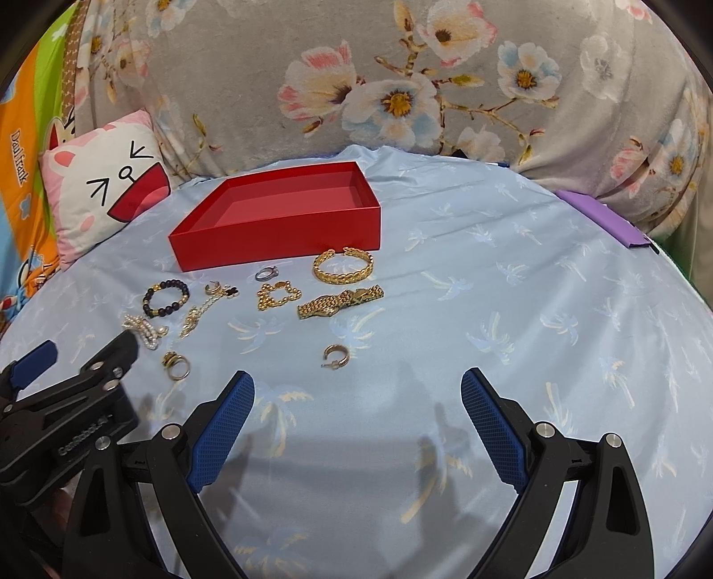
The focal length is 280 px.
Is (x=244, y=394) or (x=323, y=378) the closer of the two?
(x=244, y=394)

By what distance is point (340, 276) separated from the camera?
251 mm

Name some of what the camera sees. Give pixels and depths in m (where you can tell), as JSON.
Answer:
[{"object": "gold ring", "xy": [176, 365]}, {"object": "gold cuff", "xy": [342, 266], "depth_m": 0.278}, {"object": "hoop earring", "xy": [335, 354]}, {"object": "gold watch", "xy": [341, 302], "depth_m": 0.227}, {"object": "empty red box", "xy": [285, 243], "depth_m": 0.282}]

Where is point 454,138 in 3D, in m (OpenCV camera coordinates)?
(0.227, -0.382, 0.544)

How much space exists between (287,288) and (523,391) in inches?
8.34

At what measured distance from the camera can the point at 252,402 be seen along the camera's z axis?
0.362 ft

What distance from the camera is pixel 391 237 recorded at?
32.3 centimetres

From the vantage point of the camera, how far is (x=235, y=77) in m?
0.420

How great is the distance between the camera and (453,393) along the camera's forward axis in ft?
0.523

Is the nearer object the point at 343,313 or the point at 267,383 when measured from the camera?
the point at 267,383

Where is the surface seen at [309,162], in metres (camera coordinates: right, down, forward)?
(-0.111, -0.311, 0.567)

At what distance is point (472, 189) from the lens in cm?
43.0

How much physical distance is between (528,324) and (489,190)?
33.8 centimetres

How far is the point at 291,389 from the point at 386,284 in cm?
12.9

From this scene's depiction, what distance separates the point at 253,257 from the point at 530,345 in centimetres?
28.3

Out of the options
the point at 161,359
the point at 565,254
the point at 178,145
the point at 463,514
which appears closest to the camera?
the point at 463,514

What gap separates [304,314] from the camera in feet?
0.724

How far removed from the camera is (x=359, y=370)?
7.01 inches
